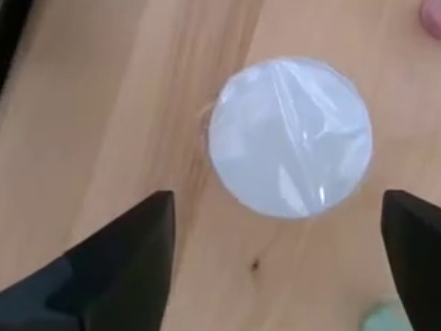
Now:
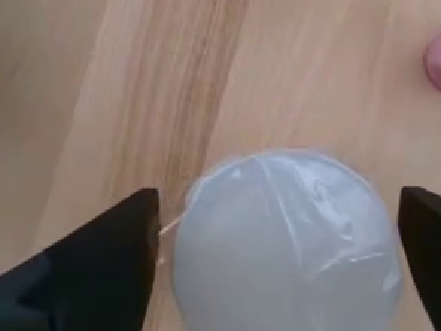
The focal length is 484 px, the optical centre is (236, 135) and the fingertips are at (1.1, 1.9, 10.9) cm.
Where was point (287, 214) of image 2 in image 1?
[291, 97]
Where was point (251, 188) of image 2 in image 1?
[266, 83]
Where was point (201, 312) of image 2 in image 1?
[230, 166]
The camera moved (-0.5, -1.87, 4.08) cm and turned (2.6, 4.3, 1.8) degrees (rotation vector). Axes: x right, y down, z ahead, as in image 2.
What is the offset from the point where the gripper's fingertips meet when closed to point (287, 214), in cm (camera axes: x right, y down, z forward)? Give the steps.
Same point in image 1: (291, 97)
Lens distortion: small
Without the rotation = (291, 97) rotated by (-2.6, -4.3, -1.8) degrees = (253, 118)
Disparity in y = 118 - 214 = -96 px
Pixels from centre = 118 - 135 = -17 px
Depth = (focal length · move down - pixels from centre · move ahead) / disparity = (484 · (-1.87) - (-17) · 4.08) / (-96) = (-905.08 - (-69.36)) / (-96) = -835.72 / (-96) = 8.7 cm
Right of the camera = (x - centre x) · depth / focal length = (287 - 236) · 8.7 / 484 = 0.9 cm
Down from the camera = (y - centre y) · depth / focal length = (214 - 135) · 8.7 / 484 = 1.4 cm
From the fingertips = (right, down, depth) - fingertips = (0.9, 1.4, 8.7) - (1.1, 1.9, 10.9) = (-0.2, -0.5, -2.2) cm
Would closing now pinch that exact spot? maybe
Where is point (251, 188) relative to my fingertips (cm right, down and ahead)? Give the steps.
Same point in image 1: (266, 83)
Lens distortion: small
Without the rotation = (266, 83) rotated by (-2.6, -4.3, -1.8) degrees = (228, 105)
Disparity in y = 105 - 188 = -83 px
Pixels from centre = 105 - 135 = -30 px
Depth = (focal length · move down - pixels from centre · move ahead) / disparity = (484 · (-1.87) - (-30) · 4.08) / (-83) = (-905.08 - (-122.4)) / (-83) = -782.68 / (-83) = 9.4 cm
Right of the camera = (x - centre x) · depth / focal length = (251 - 236) · 9.4 / 484 = 0.3 cm
Down from the camera = (y - centre y) · depth / focal length = (188 - 135) · 9.4 / 484 = 1.0 cm
From the fingertips = (right, down, depth) - fingertips = (0.3, 1.0, 9.4) - (1.1, 1.9, 10.9) = (-0.8, -0.9, -1.5) cm
Would closing now pinch that exact spot? maybe
